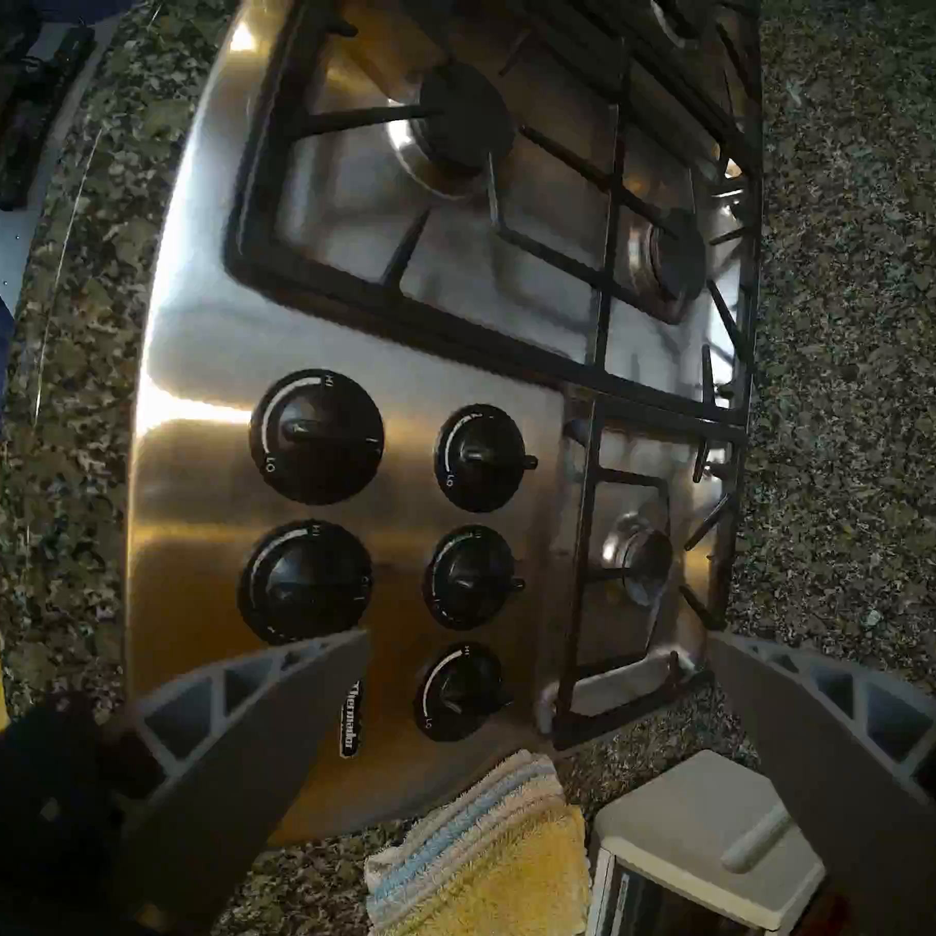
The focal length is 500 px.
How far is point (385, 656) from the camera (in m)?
0.286
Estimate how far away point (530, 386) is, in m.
0.338
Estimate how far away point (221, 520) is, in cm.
22.2
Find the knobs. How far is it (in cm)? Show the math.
Position in the image: (318, 435)
Edges: (249, 437), (385, 437)
Size in the image = 385 - 249 = 136 px
True size: about 6.6 cm
Depth = focal length * true size / size in the image = 500 * 6.6 / 136 = 24.3 cm
